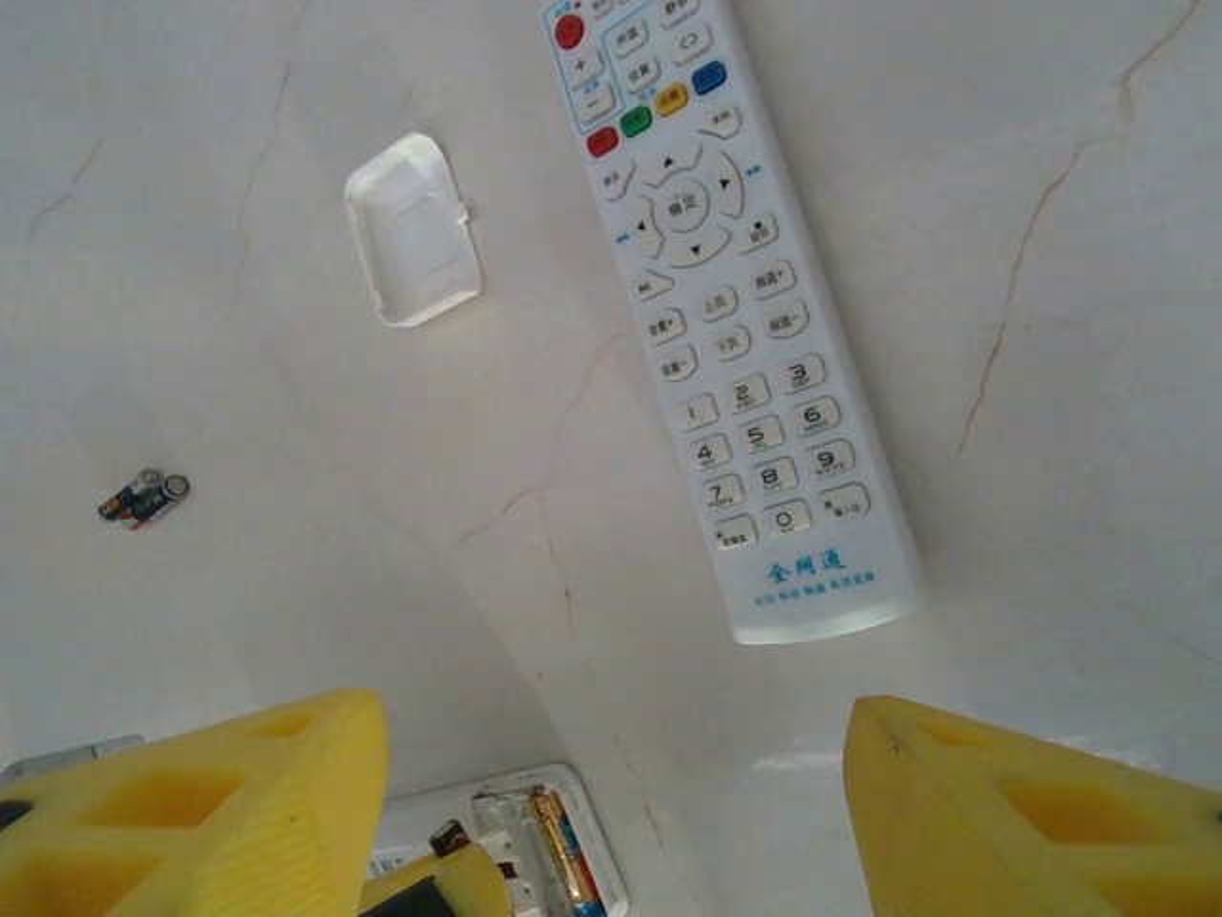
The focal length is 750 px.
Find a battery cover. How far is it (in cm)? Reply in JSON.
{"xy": [411, 255], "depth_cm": 25.2}
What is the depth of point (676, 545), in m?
0.218
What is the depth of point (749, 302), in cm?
18.0
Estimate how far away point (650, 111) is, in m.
0.189
